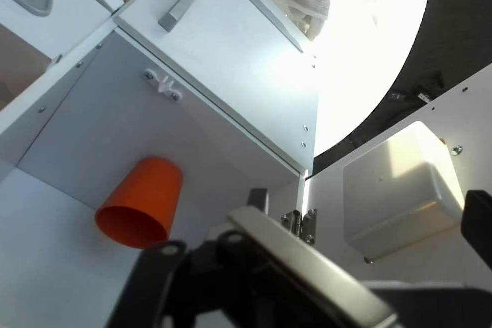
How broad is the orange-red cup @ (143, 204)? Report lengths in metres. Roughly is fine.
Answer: It measures about 0.07 m.
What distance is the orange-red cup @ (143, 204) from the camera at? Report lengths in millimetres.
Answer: Looks like 371 mm.
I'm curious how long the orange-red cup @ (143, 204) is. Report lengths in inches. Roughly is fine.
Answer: Roughly 4 in at its longest.
